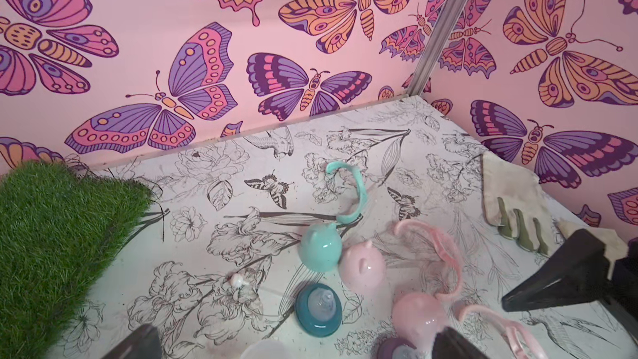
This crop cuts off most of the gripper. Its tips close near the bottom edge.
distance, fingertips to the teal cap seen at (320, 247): 32.2 cm
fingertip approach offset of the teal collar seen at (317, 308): 19.7 cm
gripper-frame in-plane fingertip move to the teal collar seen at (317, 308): Right: 2.6 cm; down: 21.5 cm
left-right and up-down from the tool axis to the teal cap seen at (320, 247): Right: 3.3 cm; down: 17.8 cm
